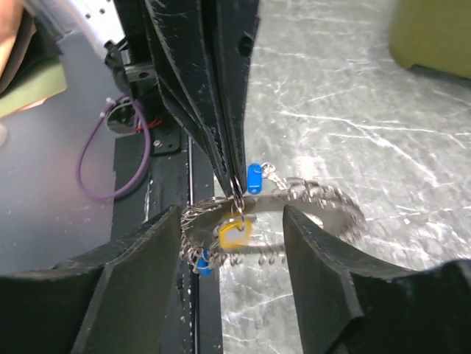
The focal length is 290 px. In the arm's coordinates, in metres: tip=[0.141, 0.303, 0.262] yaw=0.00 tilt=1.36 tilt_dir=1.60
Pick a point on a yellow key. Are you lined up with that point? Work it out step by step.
Yellow key: pixel (232, 237)
Going straight down, the gripper lands at: (239, 230)
Gap right in the image ≈ -0.005 m
Gap up in the image ≈ -0.003 m
Image right, in the arm's axes = (cos(yaw), sin(yaw)) = (cos(0.00), sin(0.00)) = (1.000, 0.000)
Image up, in the arm's axes = (-sin(yaw), cos(yaw)) = (0.000, 1.000)
Move = gap right · image right + gap up · image up = -0.005 · (1.000, 0.000) + (-0.003) · (0.000, 1.000) = (-0.005, -0.003) m
Goal = tip + move = (0.141, 0.303) + (-0.005, -0.003) = (0.136, 0.300) m
Length of the move = √((-0.005)² + (-0.003)²) = 0.006 m
Lined up (within 0.02 m)? 0.006 < 0.02, so yes
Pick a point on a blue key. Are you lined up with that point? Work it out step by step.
Blue key: pixel (254, 172)
Going straight down, the gripper lands at: (239, 230)
Gap right in the image ≈ -0.011 m, ignoring height (the point only appears right of the landing spot because of the viewpoint)
Gap up in the image ≈ 0.151 m
Image right, in the arm's axes = (cos(yaw), sin(yaw)) = (cos(0.00), sin(0.00)) = (1.000, 0.000)
Image up, in the arm's axes = (-sin(yaw), cos(yaw)) = (0.000, 1.000)
Move = gap right · image right + gap up · image up = -0.011 · (1.000, 0.000) + 0.151 · (0.000, 1.000) = (-0.011, 0.151) m
Goal = tip + move = (0.141, 0.303) + (-0.011, 0.151) = (0.130, 0.454) m
Length of the move = √((-0.011)² + 0.151²) = 0.151 m
Lined up (within 0.02 m)? 0.151 ≥ 0.02, so no
